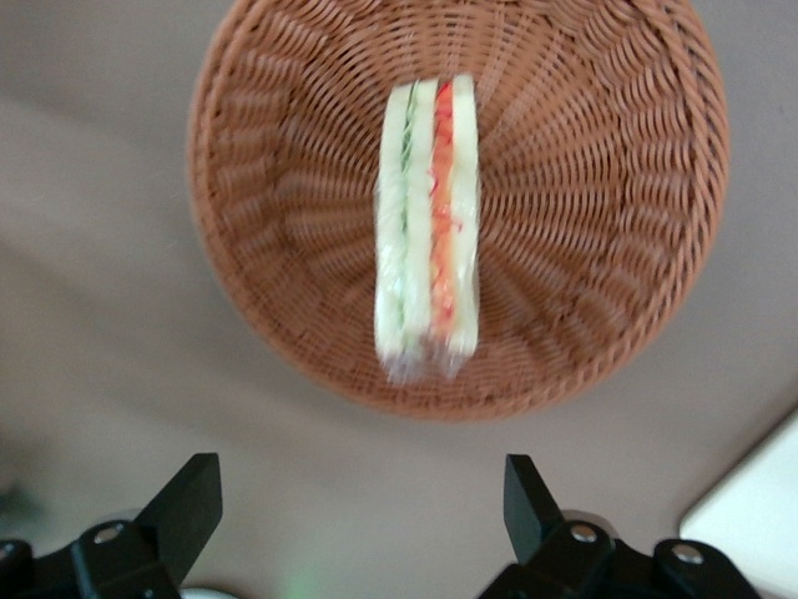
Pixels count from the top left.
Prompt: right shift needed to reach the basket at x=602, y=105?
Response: yes

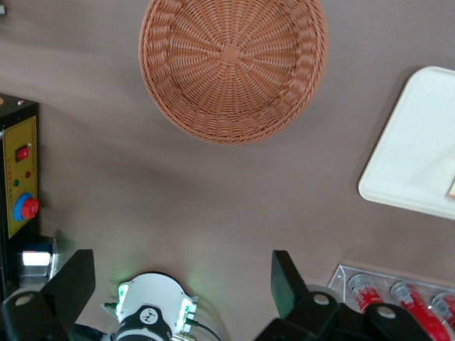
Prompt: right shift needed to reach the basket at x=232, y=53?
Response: yes

